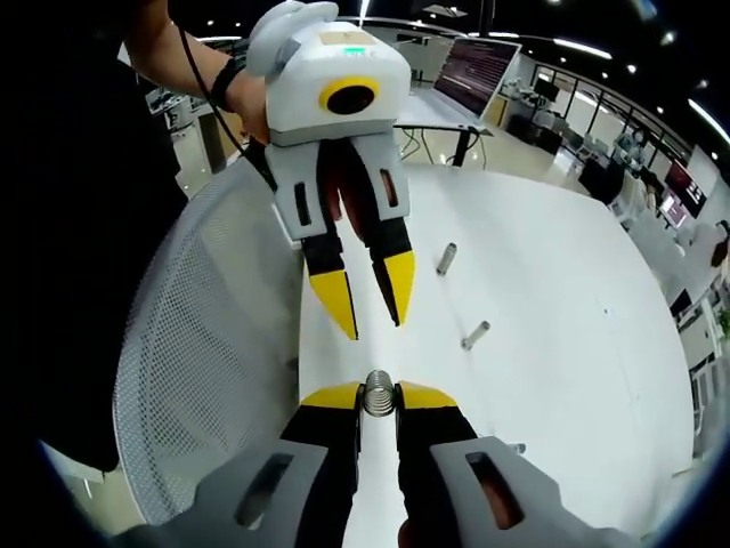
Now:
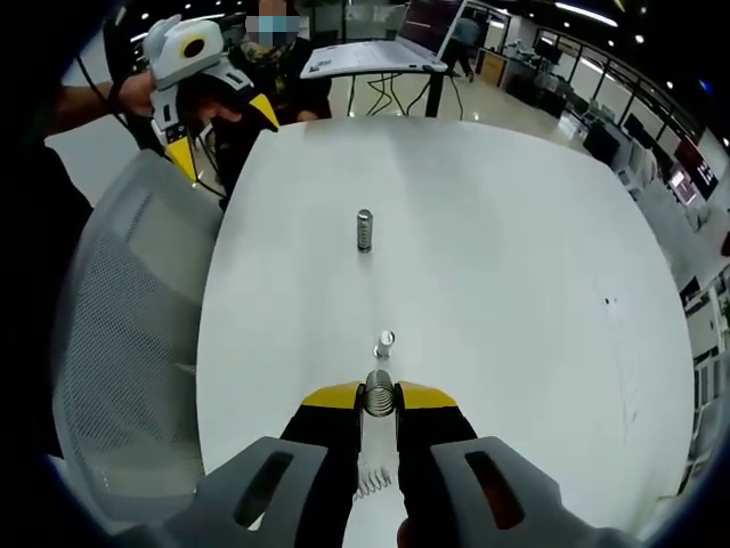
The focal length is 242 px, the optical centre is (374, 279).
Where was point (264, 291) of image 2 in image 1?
[364, 301]
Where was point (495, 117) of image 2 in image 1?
[498, 158]
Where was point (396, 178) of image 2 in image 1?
[449, 219]
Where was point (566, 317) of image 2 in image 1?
[576, 322]
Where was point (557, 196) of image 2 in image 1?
[562, 234]
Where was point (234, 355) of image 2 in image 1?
[342, 354]
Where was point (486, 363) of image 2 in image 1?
[529, 351]
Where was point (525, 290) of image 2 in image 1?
[547, 303]
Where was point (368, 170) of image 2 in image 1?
[427, 211]
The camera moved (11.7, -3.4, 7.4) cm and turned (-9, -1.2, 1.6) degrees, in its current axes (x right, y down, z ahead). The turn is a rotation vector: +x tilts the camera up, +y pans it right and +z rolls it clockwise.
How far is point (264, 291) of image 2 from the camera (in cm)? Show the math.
In image 1: (364, 301)
Lens distortion: too large to triangulate
Depth ≈ 25.1 cm
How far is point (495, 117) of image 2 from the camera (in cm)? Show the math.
In image 1: (498, 158)
Lens distortion: too large to triangulate
Depth ≈ 220.7 cm
